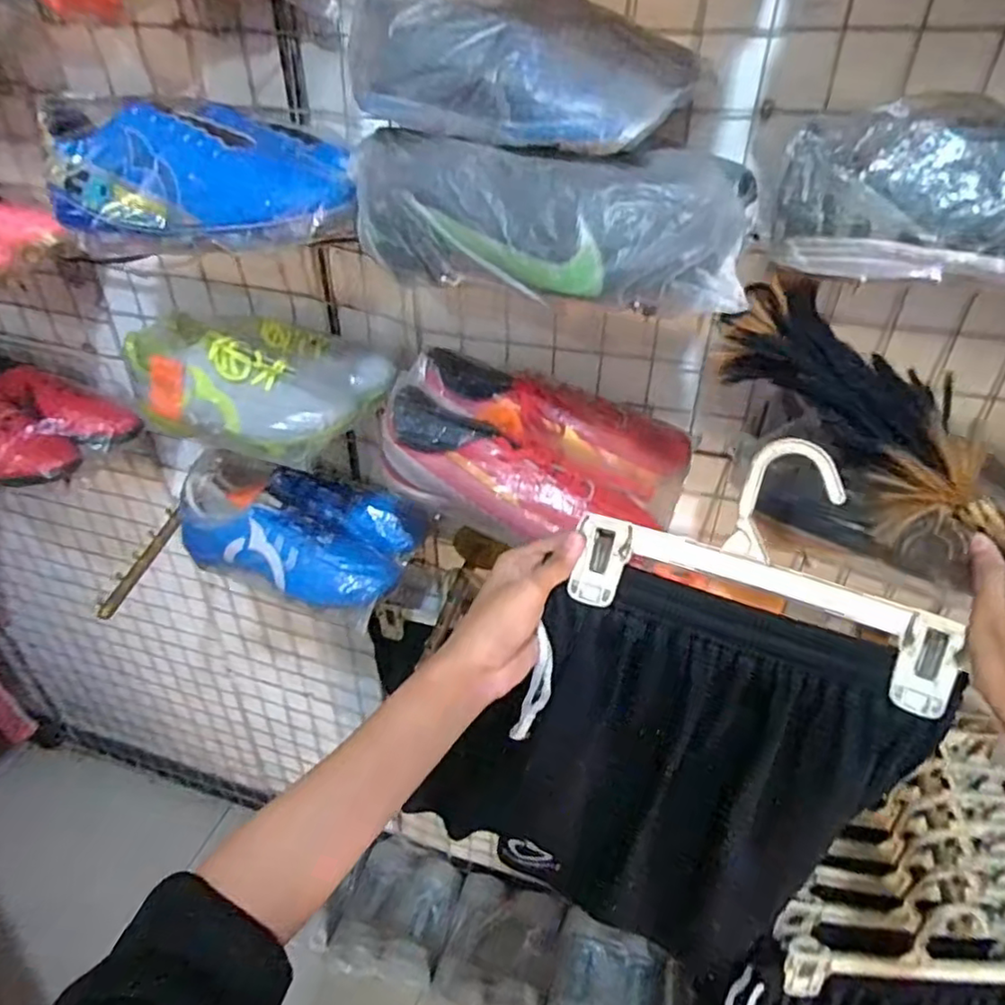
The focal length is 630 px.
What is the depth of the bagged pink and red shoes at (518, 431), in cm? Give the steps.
Edge pixels: (383, 409), (675, 507)
True span: about 27.2 cm
Span in the image = sqrt((675 - 383)^2 + (507 - 409)^2) = 308 px
Distance = focal length * true span / span in the image = 630 * 27.2 / 308 = 55.6 cm
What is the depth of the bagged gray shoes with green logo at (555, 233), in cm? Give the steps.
Edge pixels: (357, 207), (750, 233)
True span: about 28.1 cm
Span in the image = sqrt((750 - 357)^2 + (233 - 207)^2) = 394 px
Distance = focal length * true span / span in the image = 630 * 28.1 / 394 = 44.9 cm
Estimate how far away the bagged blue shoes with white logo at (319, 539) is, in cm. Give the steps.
Edge pixels: (180, 500), (408, 563)
True span: about 27.2 cm
Span in the image = sqrt((408 - 180)^2 + (563 - 500)^2) = 237 px
Distance = focal length * true span / span in the image = 630 * 27.2 / 237 = 72.3 cm
